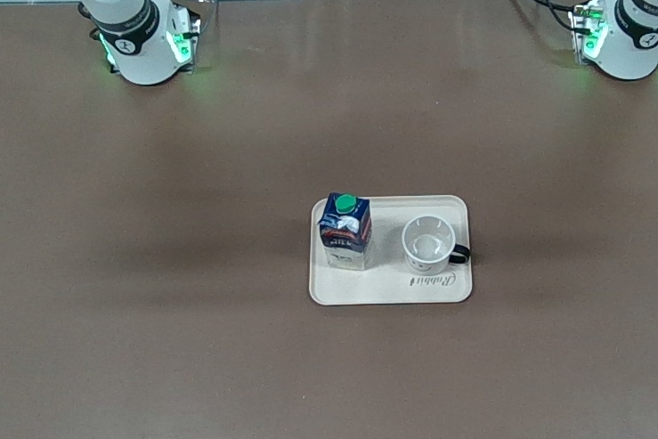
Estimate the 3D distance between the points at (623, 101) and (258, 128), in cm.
77.8
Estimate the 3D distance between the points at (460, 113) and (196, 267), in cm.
62.6
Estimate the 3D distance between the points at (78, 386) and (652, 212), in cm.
113.2
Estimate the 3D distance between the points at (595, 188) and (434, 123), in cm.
35.3
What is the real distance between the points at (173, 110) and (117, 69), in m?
0.15
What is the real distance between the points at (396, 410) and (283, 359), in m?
0.23
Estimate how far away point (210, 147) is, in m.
1.23
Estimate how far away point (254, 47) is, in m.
1.30
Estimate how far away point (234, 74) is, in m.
1.29
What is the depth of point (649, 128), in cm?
122.4
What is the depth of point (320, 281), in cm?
111.3
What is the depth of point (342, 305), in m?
1.10
